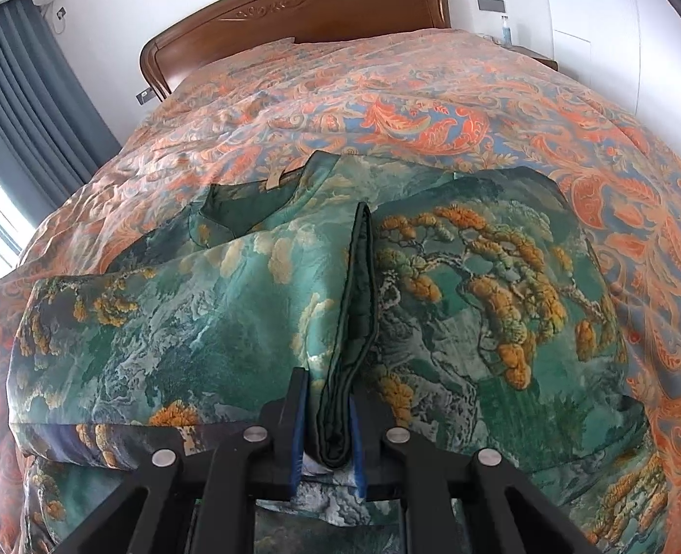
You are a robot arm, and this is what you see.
> Assess if pixel [463, 112] is at a larger distance from the camera than pixel [339, 481]. True or false?
true
> Along the viewing direction, how far away is pixel [341, 548], in cm? Round it.
~10 centimeters
> What distance separates pixel [542, 393] from the camera, in cm? Round it.
~9 centimeters
> Quick one: depth of pixel [409, 434], in cm? Round it.
~8 centimeters
> For this photo, is pixel [308, 324] or pixel [306, 202] closer to the camera?
pixel [308, 324]
